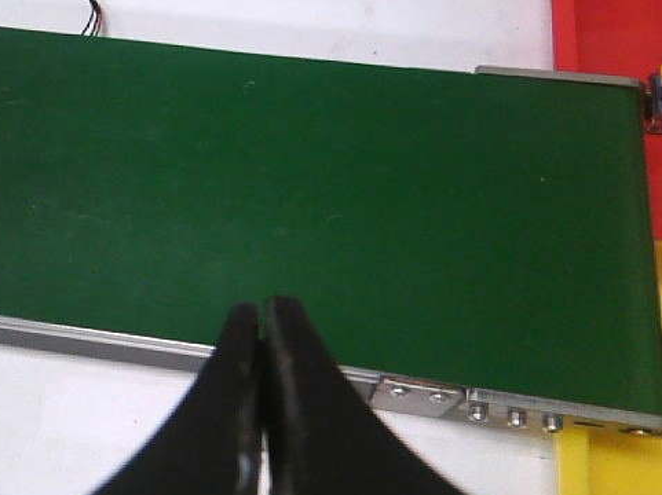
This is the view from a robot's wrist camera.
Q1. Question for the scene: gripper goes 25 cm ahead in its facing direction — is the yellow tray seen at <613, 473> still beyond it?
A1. nope

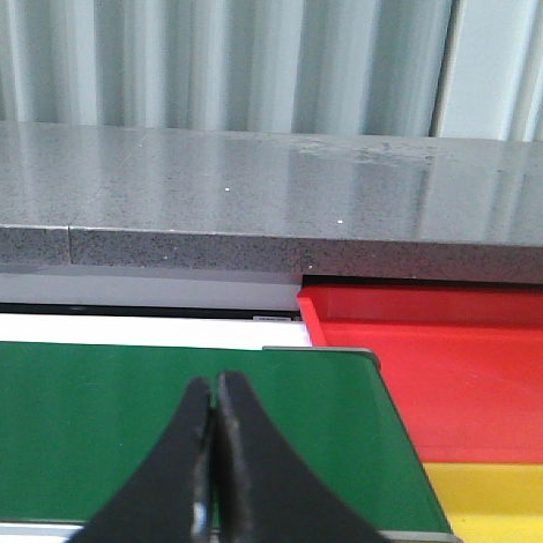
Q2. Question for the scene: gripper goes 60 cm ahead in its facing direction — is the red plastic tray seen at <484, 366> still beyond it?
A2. nope

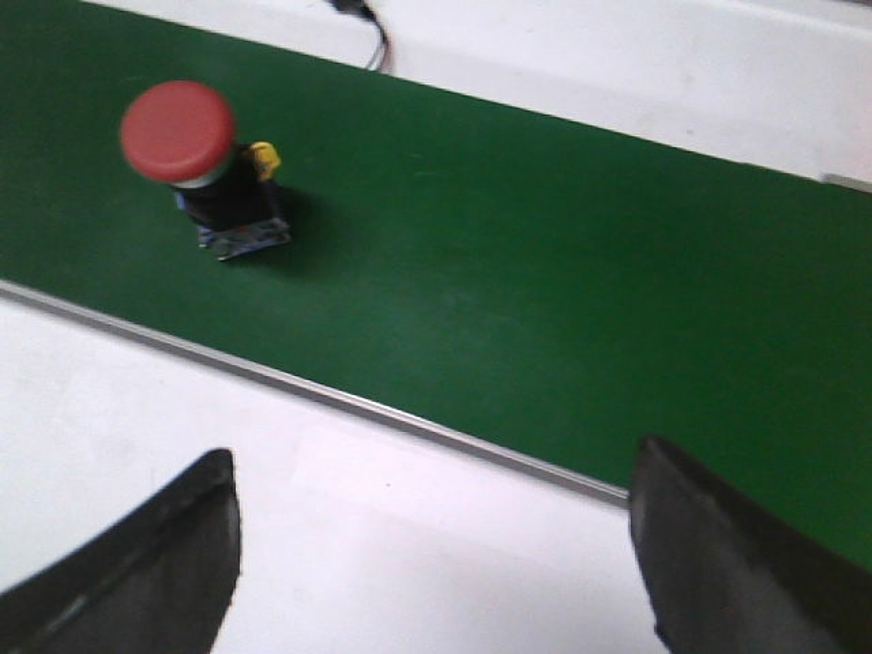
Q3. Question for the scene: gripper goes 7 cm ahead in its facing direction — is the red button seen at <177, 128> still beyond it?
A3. yep

